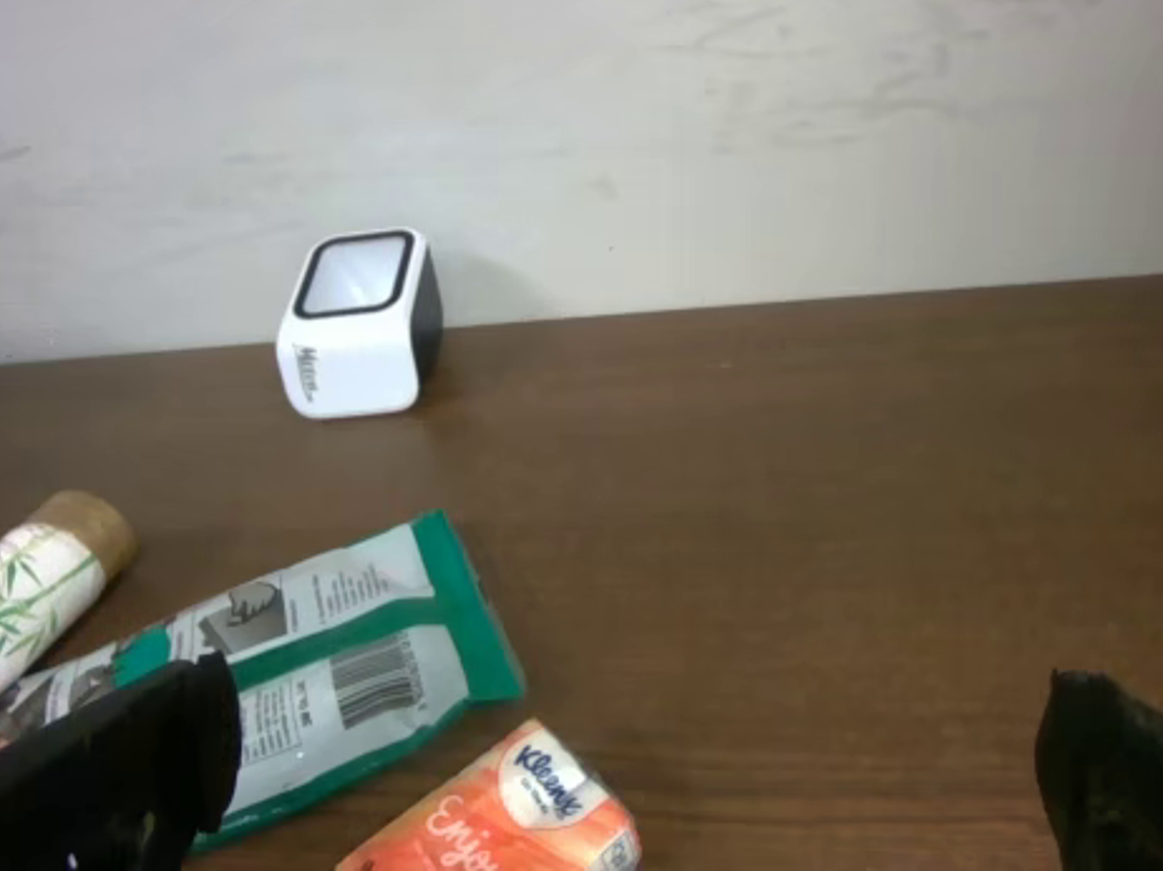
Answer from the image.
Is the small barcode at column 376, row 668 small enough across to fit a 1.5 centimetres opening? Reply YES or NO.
NO
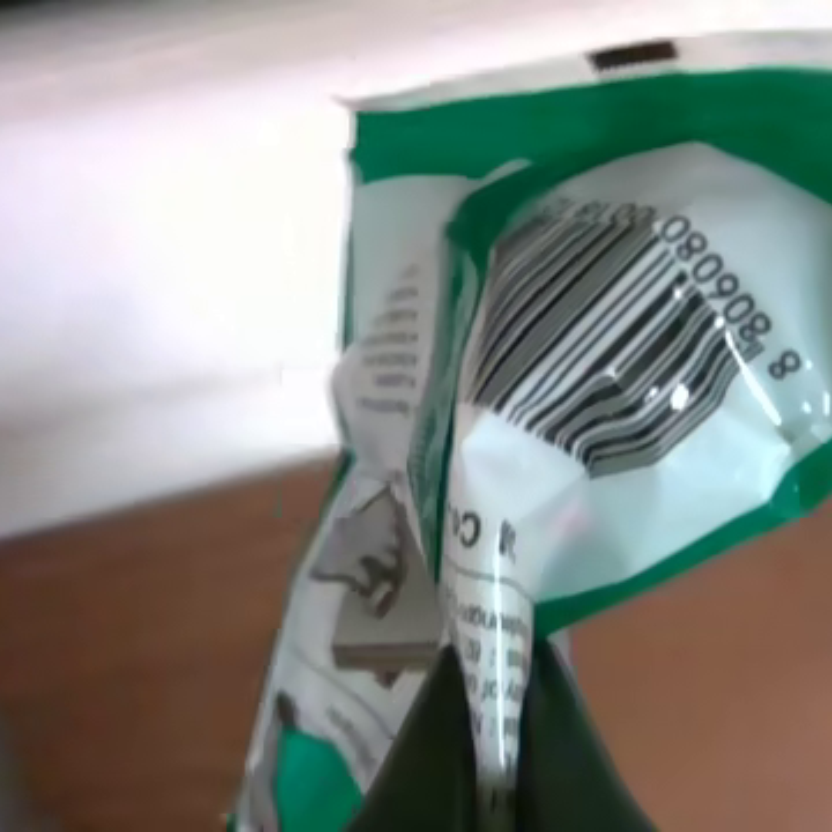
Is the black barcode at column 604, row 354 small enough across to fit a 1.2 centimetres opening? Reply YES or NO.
NO
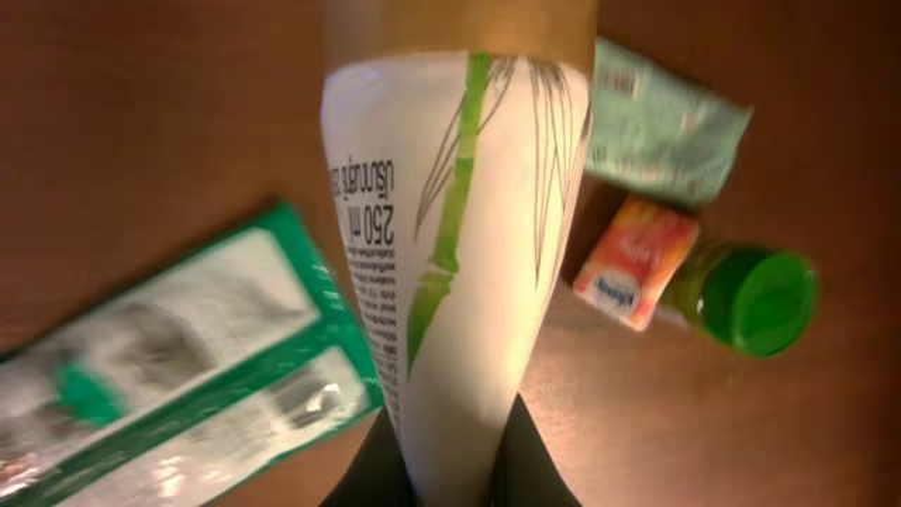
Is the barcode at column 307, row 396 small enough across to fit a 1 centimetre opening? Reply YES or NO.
NO
